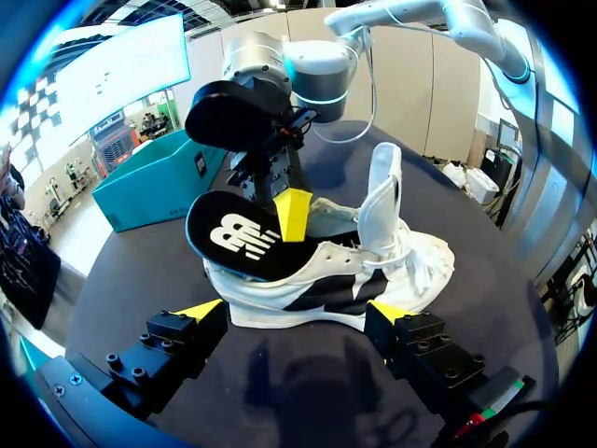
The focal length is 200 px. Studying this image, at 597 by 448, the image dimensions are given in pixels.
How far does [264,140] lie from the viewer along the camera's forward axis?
170mm

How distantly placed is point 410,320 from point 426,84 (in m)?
2.61

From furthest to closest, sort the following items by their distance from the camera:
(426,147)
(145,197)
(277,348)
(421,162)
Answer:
(426,147) → (421,162) → (145,197) → (277,348)

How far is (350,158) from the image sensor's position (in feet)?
1.69

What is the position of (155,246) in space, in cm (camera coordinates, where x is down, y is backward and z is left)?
(3.7, -32.3, 28.5)

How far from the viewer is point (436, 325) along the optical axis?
2.23 inches

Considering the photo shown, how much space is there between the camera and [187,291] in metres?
0.25

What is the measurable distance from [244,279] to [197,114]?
15.1 centimetres

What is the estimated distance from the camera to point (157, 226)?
373 millimetres

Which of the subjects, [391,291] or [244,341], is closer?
[391,291]

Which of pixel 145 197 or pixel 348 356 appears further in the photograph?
pixel 145 197

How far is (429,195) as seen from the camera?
362 mm

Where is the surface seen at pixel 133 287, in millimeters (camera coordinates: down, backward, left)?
(104, -251, 290)

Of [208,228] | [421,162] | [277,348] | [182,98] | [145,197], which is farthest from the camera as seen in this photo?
[182,98]

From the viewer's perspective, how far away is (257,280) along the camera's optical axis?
0.16m

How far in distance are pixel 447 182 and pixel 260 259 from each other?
1.693 ft

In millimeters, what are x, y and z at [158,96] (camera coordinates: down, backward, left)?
(-3212, -3081, 3373)

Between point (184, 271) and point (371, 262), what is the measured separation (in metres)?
0.27

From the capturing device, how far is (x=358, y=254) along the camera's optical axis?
14.7 cm

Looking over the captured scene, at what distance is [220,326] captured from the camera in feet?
0.32

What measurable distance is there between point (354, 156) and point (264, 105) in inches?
16.98

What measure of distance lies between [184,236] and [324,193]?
0.29 meters

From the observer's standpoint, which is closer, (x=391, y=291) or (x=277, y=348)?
(x=391, y=291)
